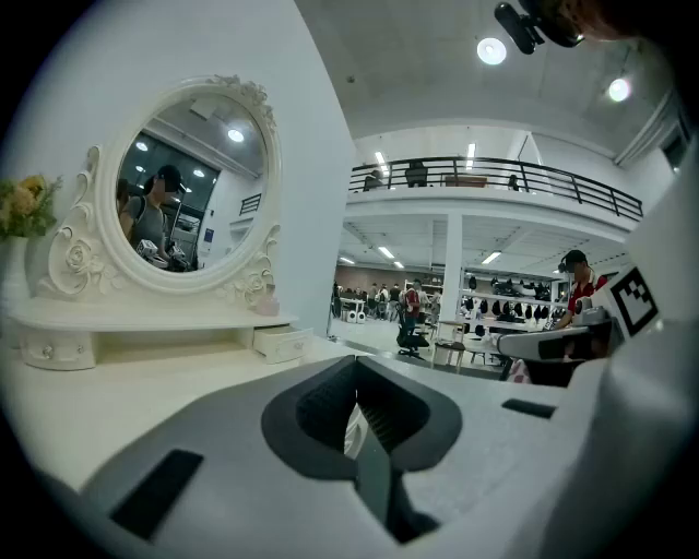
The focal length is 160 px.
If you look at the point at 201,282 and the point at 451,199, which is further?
the point at 451,199

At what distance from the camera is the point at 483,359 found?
2.630 meters

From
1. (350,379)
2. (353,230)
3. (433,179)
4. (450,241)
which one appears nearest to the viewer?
(350,379)

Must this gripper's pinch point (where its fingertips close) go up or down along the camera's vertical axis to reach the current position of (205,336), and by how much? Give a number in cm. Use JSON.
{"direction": "down", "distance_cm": 11.1}

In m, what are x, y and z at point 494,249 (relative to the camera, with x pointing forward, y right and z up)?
(3.362, 3.577, 0.687)

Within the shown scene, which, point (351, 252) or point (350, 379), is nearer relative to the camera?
point (350, 379)

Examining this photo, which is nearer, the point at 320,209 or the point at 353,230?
the point at 320,209

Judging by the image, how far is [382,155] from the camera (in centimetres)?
389.5

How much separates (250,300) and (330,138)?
38.87 inches

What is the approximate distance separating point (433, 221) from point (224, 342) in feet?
10.568

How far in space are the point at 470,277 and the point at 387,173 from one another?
2725 mm

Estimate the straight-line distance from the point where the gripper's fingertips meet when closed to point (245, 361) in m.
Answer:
0.396

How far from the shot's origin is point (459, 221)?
2.240 m

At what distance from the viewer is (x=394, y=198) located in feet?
8.898

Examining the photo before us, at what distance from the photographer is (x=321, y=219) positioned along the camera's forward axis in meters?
0.864

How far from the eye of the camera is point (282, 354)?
389mm

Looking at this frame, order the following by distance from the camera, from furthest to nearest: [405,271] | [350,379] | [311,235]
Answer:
[405,271] → [311,235] → [350,379]

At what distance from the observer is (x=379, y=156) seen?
3.907 meters

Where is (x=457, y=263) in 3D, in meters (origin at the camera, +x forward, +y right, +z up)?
(2.222, 1.575, 0.196)

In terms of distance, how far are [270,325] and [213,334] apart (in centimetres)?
16.9

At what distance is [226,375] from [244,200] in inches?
20.44

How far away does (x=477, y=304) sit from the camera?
8.029ft

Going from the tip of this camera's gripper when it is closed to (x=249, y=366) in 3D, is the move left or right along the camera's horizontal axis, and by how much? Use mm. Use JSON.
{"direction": "left", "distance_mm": 255}

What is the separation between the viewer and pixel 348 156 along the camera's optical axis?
1041 mm

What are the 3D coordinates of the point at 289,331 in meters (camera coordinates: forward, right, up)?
(0.535, -0.213, -0.189)

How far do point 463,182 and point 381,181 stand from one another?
1.649 metres

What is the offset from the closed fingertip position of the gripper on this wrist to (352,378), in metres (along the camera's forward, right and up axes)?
(-0.012, -0.008, -0.013)
